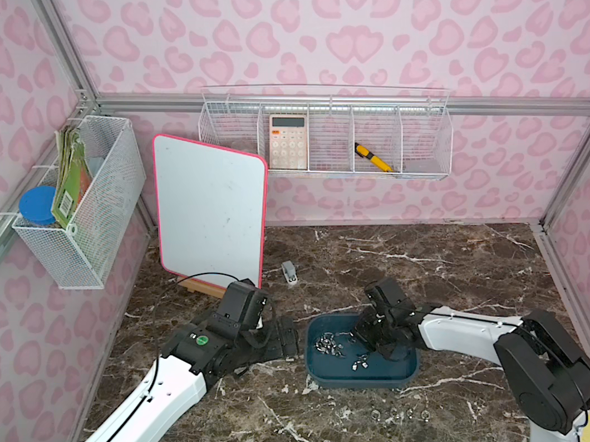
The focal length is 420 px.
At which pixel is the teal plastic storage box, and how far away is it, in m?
(335, 357), 0.957 m
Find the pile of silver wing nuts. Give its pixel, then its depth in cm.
(325, 343), 97.3 cm
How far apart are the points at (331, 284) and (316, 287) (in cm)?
4.0
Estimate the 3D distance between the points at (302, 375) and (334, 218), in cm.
51.2
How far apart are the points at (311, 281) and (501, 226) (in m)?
0.590
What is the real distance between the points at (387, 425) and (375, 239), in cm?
52.1
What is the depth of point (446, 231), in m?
1.212
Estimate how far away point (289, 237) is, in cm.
120.8
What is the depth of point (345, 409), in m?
0.884
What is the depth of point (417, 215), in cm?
126.1
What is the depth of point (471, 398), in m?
0.895
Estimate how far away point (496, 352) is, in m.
0.535
